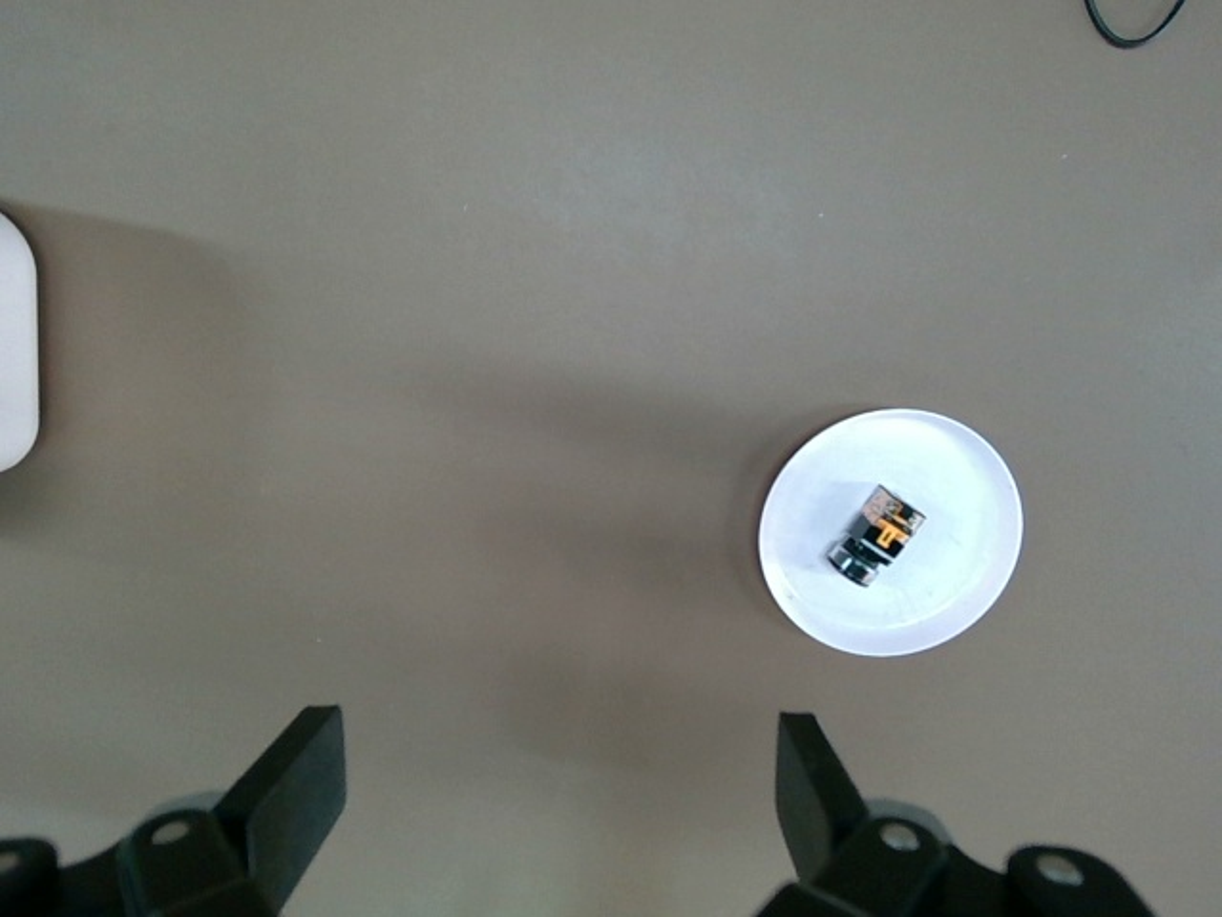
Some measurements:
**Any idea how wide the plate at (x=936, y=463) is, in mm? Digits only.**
186

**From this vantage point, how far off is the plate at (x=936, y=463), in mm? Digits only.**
528

